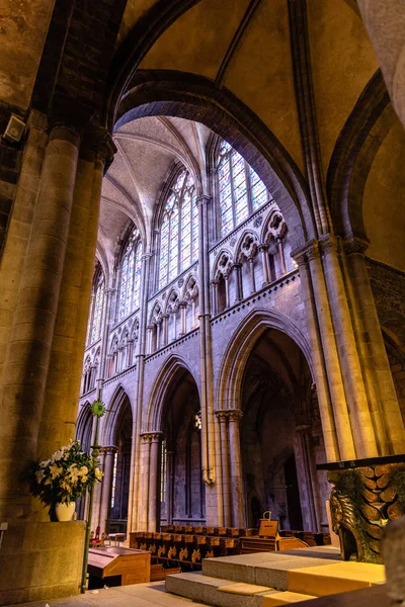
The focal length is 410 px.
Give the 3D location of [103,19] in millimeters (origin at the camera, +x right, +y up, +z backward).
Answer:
(-1542, 4438, -6422)

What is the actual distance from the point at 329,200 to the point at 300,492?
414 inches

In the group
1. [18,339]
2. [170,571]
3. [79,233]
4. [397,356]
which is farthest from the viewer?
[397,356]

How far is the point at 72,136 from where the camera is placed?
18.4 feet

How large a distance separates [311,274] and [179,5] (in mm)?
6156

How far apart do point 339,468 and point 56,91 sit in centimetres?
608

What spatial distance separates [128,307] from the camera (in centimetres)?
2191

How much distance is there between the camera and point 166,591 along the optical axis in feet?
13.5

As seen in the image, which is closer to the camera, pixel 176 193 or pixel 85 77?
pixel 85 77

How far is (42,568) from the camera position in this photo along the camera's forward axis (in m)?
3.55

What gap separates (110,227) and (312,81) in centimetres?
1540

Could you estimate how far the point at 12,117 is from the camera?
560cm

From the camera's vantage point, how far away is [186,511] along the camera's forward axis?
1923 centimetres

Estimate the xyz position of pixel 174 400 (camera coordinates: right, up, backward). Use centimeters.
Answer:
(-136, -473, -2012)

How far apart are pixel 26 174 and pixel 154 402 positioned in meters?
13.0

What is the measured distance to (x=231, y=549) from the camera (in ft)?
27.8

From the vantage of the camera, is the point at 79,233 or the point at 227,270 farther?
the point at 227,270

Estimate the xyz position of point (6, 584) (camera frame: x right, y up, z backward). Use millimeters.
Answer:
(-1607, -2305, -3371)

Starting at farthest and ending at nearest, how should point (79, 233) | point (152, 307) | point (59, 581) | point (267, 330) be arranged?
1. point (152, 307)
2. point (267, 330)
3. point (79, 233)
4. point (59, 581)

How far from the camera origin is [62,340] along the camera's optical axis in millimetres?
4848

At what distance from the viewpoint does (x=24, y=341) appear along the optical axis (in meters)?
4.26

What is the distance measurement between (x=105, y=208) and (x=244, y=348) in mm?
13338
